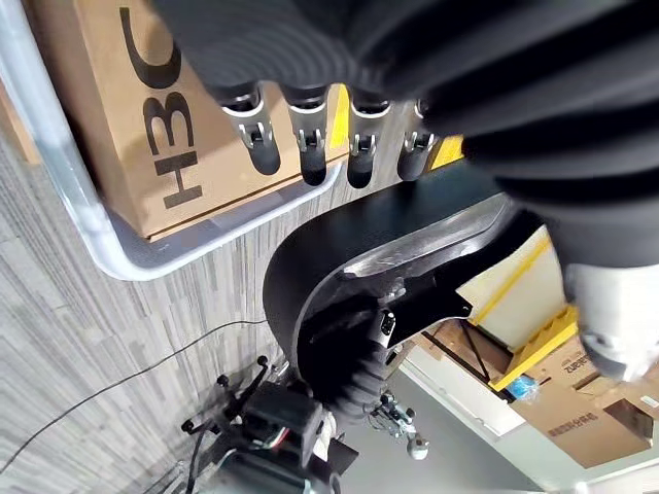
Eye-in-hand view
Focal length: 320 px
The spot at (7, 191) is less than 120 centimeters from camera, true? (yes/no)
Yes
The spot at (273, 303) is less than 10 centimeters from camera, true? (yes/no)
No
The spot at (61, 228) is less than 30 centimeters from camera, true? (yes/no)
No
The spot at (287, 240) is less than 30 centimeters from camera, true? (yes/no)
Yes
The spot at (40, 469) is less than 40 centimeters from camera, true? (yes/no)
No
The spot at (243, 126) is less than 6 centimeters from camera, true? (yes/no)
No
